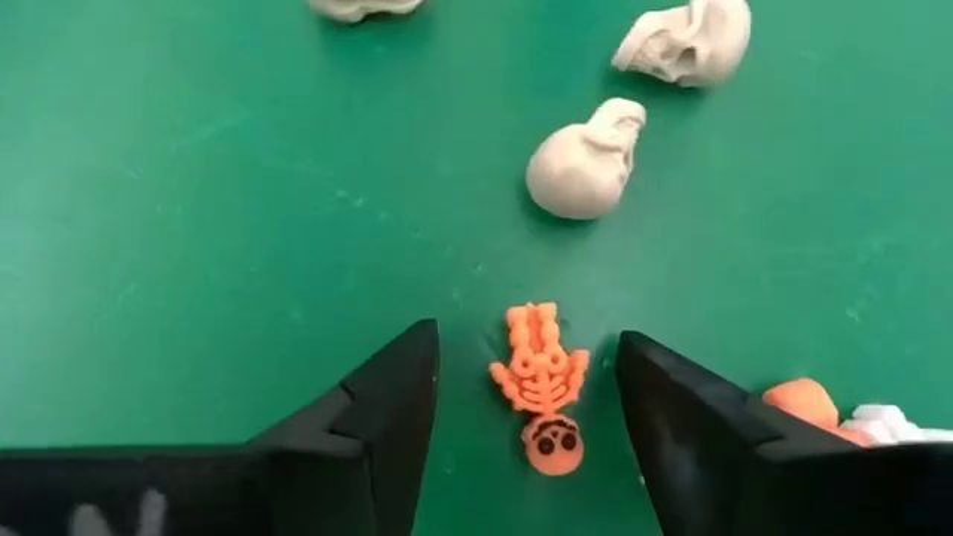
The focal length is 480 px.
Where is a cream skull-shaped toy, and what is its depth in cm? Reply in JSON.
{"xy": [581, 163], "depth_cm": 10.8}
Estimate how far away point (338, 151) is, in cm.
12.4
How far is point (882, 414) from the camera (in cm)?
10.5
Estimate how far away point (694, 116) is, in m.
0.130
